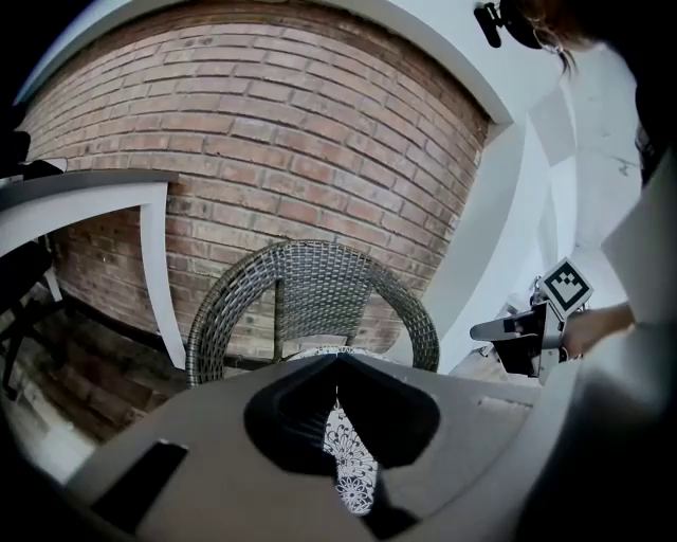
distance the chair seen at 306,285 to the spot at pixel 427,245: 488 millimetres.
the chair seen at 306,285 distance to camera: 383 millimetres.
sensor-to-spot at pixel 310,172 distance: 382 millimetres.
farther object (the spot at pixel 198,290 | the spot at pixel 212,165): The spot at pixel 198,290.
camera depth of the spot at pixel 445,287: 583 millimetres.
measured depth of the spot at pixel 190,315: 458 millimetres.
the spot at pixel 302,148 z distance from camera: 350 millimetres.
